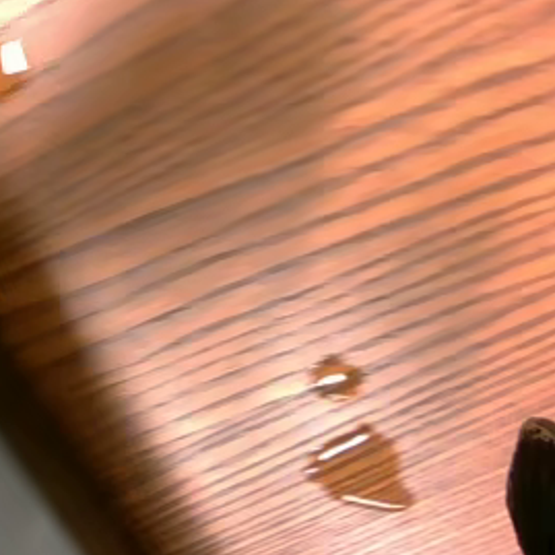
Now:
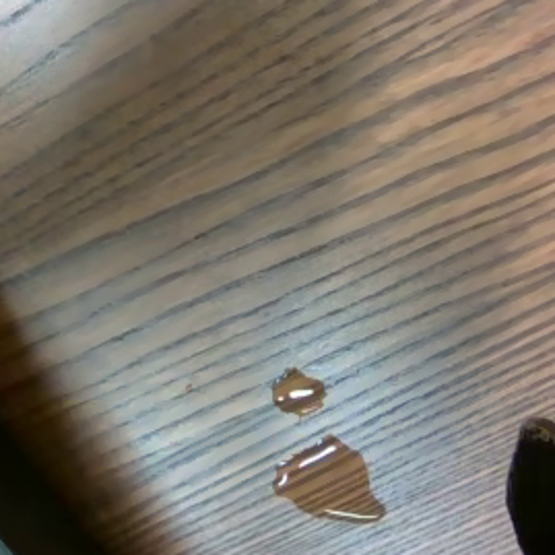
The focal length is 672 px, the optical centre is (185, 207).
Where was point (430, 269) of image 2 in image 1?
[475, 258]
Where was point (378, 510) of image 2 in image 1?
[407, 499]
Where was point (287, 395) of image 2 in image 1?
[324, 380]
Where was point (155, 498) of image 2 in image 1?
[189, 479]
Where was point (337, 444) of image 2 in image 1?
[370, 432]
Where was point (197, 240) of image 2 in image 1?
[246, 220]
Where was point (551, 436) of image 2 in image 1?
on the gripper
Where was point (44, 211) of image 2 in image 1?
[95, 185]
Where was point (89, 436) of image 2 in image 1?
[126, 415]
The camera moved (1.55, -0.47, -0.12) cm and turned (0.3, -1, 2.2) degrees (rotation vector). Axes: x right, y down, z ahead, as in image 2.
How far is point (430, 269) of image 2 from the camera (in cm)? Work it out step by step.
Same point in image 1: (475, 258)
Lens distortion: small
Corrected for the turn = (475, 258) rotated by (-0.3, 1, -2.2) degrees = (491, 250)
Parallax in x = 491 - 430 = 61 px
Pixels from centre = 491 - 185 = 306 px
Depth = (focal length * move right - pixels from centre * move ahead) / parallax = (672 * 1.55 - 306 * (-0.12)) / 61 = (1041.6 - (-36.72)) / 61 = 1078.32 / 61 = 17.7 cm
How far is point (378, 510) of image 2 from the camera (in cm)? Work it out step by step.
Same point in image 1: (407, 499)
Lens distortion: small
Corrected for the turn = (407, 499) rotated by (-0.3, 1, -2.2) degrees = (432, 496)
Parallax in x = 432 - 378 = 54 px
Pixels from centre = 432 - 185 = 247 px
Depth = (focal length * move right - pixels from centre * move ahead) / parallax = (672 * 1.55 - 247 * (-0.12)) / 54 = (1041.6 - (-29.64)) / 54 = 1071.24 / 54 = 19.8 cm
